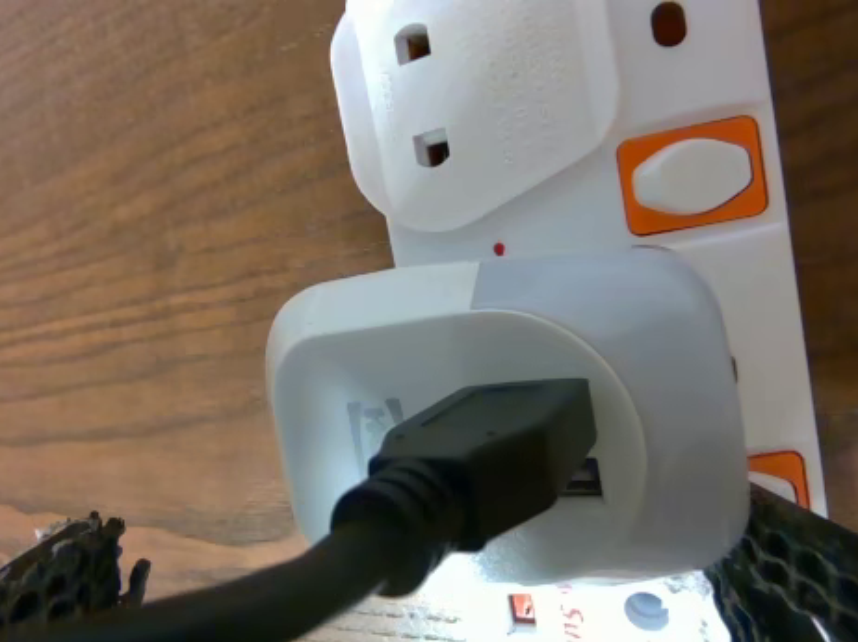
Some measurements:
Prompt: To crop away whatever lies beyond the white adapter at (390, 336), on the side opposite the orange switch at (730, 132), which edge of the image would you trim, right or left?
A: right B: left
Response: B

Prompt: If this photo were rotated a quarter turn clockwise, which part would the orange switch end up in, top or bottom?
A: top B: bottom
Response: B

Prompt: If you read the image row by row starting at the top edge, which of the orange switch or the white adapter comes up first?
A: the orange switch B: the white adapter
Response: A

